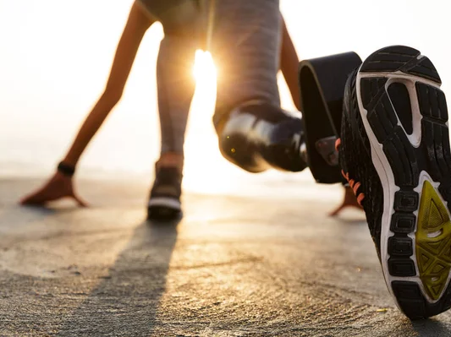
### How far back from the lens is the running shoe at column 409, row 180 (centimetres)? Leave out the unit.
76.1

